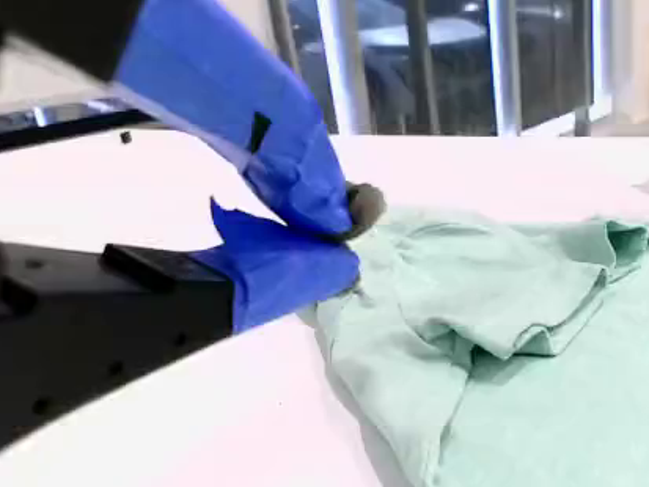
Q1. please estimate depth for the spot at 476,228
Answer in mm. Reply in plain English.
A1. In this image, the depth of the spot at 476,228 is roughly 264 millimeters.

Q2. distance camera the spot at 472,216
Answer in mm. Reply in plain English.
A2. From the look of it, the spot at 472,216 is 277 millimeters from the camera.

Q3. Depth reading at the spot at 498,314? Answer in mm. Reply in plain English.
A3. The distance from the camera to the spot at 498,314 is 193 millimeters.

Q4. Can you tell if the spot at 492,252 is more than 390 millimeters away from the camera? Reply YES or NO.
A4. NO

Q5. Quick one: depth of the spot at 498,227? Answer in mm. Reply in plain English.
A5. The spot at 498,227 has a depth from the camera of 265 millimeters.

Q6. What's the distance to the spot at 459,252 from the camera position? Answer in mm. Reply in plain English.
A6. The spot at 459,252 is at a depth of 249 millimeters.

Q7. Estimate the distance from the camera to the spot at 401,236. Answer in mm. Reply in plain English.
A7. The distance between the lens and the spot at 401,236 is 267 millimeters.

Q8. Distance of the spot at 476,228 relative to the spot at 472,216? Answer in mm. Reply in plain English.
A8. A straight line from the spot at 472,216 to the spot at 476,228 would be 14 millimeters long.

